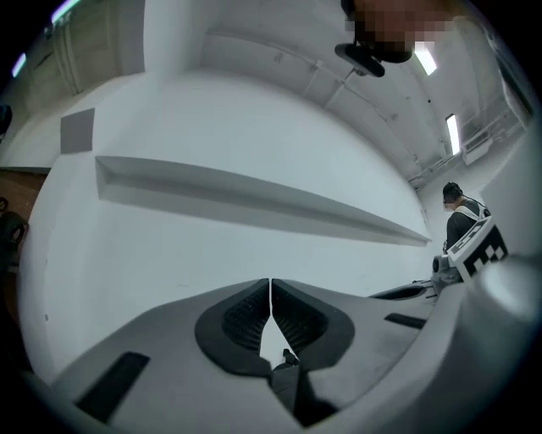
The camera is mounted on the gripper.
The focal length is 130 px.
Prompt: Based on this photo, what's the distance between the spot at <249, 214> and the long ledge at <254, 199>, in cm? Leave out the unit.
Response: 9.2

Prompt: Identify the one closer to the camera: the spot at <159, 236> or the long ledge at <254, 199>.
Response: spot at <159, 236>

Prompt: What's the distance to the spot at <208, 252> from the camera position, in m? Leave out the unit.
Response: 0.500

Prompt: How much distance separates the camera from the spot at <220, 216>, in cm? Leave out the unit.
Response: 57.2

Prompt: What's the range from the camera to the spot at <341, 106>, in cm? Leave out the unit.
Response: 142.7

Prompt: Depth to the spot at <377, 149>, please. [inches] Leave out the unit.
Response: 71.5

